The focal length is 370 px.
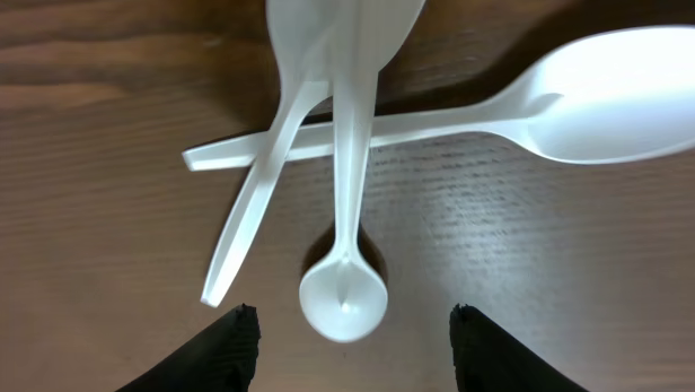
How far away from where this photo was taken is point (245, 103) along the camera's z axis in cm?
11.9

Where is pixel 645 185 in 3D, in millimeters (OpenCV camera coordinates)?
(101, -3, 123)

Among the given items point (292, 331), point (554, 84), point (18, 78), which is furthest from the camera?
point (292, 331)

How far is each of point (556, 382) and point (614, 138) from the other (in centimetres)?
8.0

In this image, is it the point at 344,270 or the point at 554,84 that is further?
the point at 344,270

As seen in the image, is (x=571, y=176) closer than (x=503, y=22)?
No

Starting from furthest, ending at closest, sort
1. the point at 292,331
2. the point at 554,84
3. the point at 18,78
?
the point at 292,331 > the point at 18,78 > the point at 554,84

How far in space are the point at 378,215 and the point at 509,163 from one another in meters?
0.05

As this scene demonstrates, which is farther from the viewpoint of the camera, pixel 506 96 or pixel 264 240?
pixel 264 240

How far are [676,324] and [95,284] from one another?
262 mm

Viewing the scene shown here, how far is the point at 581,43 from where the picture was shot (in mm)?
92

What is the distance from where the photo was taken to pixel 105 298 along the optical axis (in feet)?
0.58

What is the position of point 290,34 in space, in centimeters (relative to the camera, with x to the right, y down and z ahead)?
(-1.6, -4.7, 10.6)

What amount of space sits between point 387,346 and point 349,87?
128 mm

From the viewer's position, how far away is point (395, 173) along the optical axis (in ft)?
0.42

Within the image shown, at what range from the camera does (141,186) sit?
14.0 centimetres

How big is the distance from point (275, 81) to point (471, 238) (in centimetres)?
9.1

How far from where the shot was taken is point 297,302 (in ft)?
0.55

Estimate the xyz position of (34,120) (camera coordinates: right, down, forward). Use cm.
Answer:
(-11.0, -2.7, 12.8)

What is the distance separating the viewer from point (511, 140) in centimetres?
11.8

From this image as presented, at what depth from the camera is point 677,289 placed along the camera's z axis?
0.477ft

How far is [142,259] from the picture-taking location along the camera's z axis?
16.0 cm

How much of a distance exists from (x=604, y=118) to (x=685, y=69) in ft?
0.06
